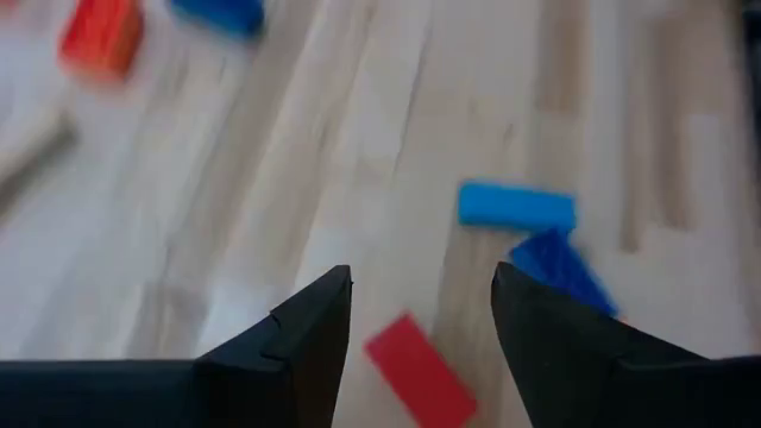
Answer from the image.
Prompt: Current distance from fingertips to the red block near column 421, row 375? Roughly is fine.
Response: About 4 in straight-line.

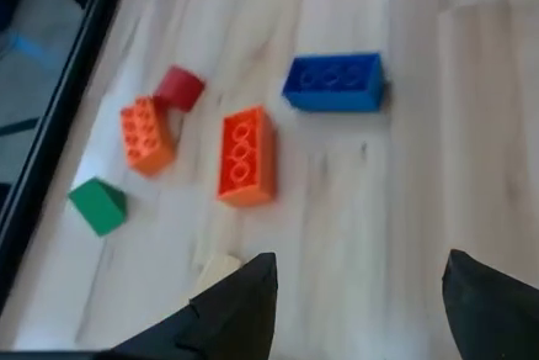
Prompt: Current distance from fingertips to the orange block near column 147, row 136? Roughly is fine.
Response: About 10 in straight-line.

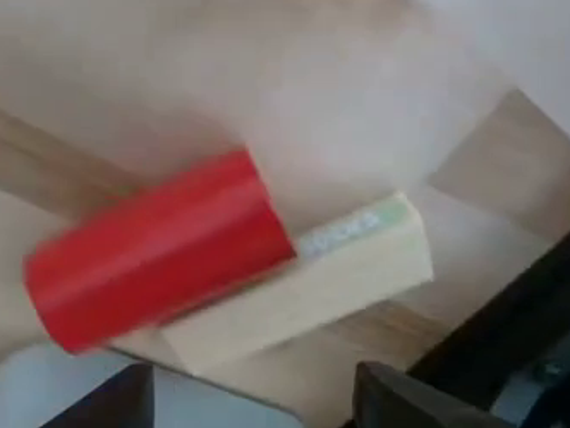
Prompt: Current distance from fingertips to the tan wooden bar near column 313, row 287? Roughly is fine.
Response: About 2 in straight-line.

